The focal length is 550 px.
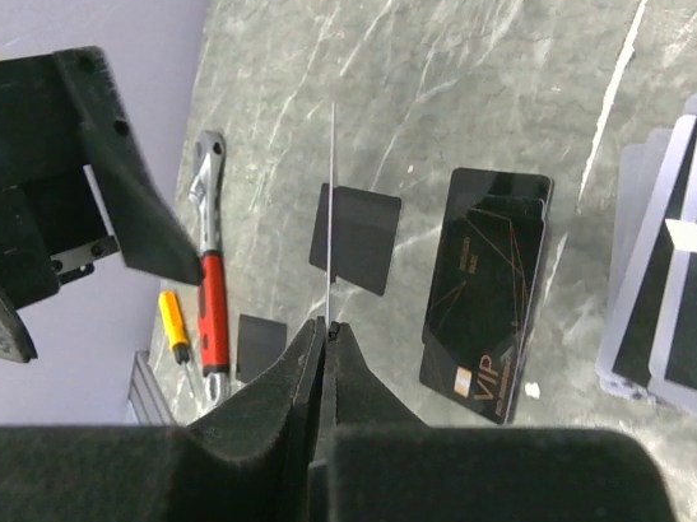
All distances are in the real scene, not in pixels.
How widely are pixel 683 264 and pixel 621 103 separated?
2.44 inches

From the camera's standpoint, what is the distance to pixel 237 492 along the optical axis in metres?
0.04

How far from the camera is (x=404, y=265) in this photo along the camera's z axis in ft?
0.94

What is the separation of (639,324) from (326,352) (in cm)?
11.6

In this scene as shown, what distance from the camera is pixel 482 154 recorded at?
246mm

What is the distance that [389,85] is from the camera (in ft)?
1.01

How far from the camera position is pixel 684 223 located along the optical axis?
16.9 cm

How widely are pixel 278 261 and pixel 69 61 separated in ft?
0.66

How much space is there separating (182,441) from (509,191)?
0.702 feet

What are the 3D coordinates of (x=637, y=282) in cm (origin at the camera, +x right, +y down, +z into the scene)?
(9.5, 0.7, 18.0)

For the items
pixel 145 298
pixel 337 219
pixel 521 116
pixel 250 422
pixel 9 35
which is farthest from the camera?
pixel 145 298

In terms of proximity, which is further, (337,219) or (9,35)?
(9,35)

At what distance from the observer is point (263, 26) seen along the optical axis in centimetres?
46.0

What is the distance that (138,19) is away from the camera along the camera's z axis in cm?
58.5

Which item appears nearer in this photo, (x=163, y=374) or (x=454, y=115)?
(x=454, y=115)

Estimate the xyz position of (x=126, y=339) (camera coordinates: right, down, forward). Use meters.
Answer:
(-0.281, 0.099, 0.699)

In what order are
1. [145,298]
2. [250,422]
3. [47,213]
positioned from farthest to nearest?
[145,298]
[47,213]
[250,422]

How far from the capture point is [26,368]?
2.106ft

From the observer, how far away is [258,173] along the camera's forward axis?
445 millimetres

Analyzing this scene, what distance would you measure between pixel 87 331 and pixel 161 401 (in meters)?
0.14

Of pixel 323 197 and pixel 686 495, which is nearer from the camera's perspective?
pixel 686 495

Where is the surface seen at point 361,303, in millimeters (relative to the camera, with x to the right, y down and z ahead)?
(7, 24, 315)

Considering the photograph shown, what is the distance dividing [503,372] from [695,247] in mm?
87
